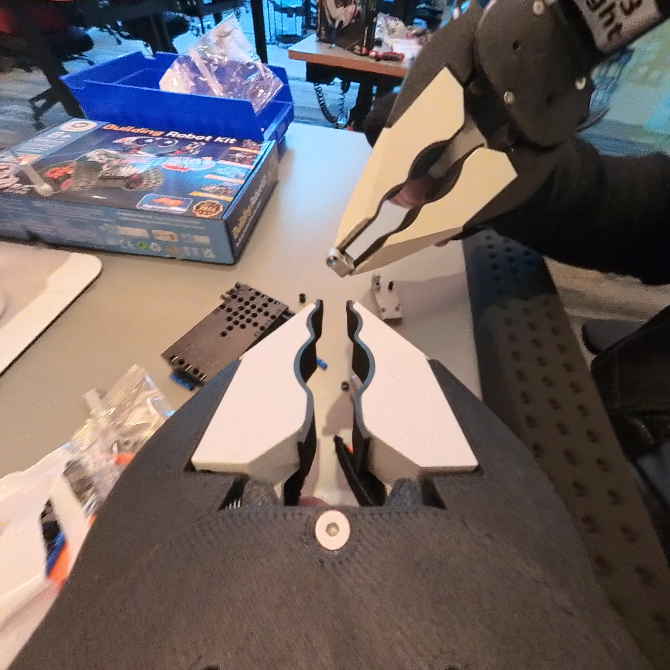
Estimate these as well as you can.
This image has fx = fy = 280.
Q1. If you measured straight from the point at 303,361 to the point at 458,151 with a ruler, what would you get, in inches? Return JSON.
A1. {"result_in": 6.1}

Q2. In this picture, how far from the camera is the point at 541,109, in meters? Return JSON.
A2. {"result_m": 0.143}

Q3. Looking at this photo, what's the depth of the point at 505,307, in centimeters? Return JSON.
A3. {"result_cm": 30.5}

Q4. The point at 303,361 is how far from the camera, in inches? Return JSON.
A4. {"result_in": 3.9}

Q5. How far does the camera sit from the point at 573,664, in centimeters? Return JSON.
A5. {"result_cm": 3.6}

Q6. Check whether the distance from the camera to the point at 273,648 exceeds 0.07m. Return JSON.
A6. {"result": false}

